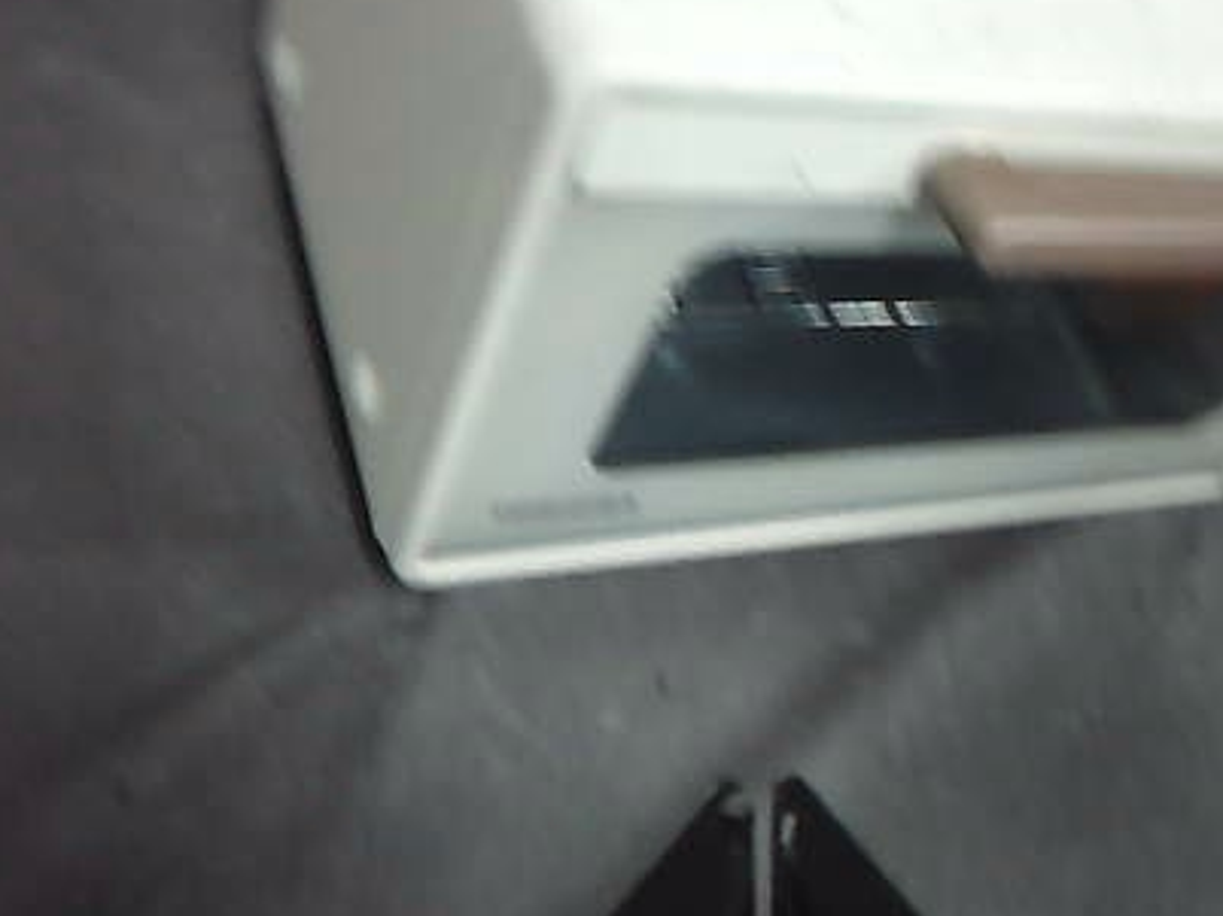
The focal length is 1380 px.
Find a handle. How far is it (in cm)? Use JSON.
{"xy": [1023, 217], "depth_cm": 27.2}
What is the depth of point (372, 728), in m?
0.364
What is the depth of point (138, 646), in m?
0.354
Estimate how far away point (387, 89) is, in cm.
32.2
